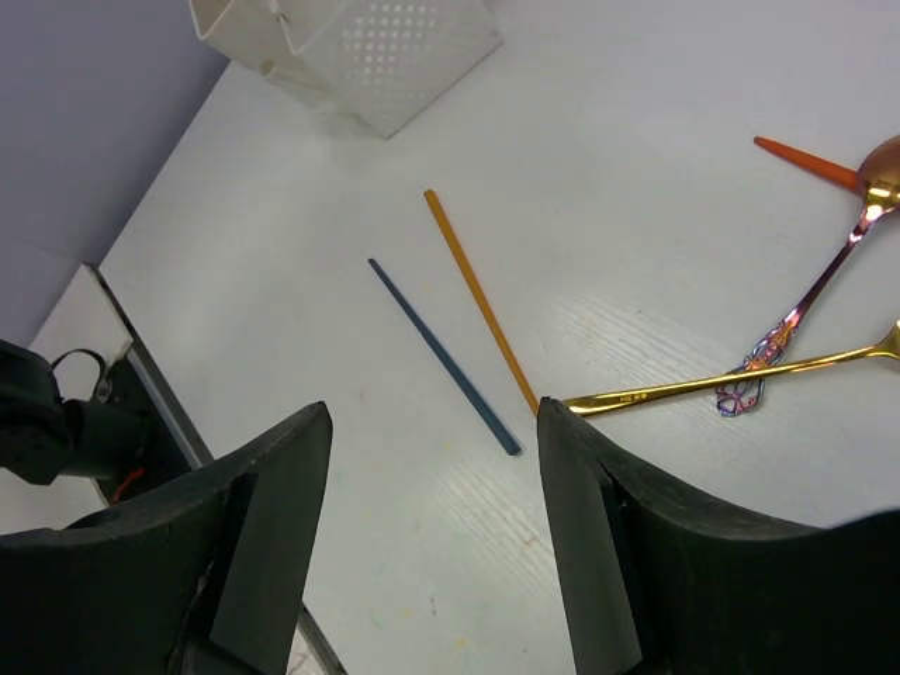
**If the gold spoon @ (598, 407) were moved halfway toward the iridescent spoon @ (879, 172), would it then be right of the iridescent spoon @ (879, 172) in the camera's view?**
no

**If the gold spoon @ (598, 407) were slid straight toward the orange stick @ (820, 168), would it move right or left across the image?**
right

**Does the left half of the photo contain less or more of the orange stick @ (820, 168) than the right half?**
less

**Splitting the picture with one vertical line so the iridescent spoon @ (879, 172) and the blue stick @ (480, 404) land on different sides, which side gets the iridescent spoon @ (879, 172): right or left?**
right

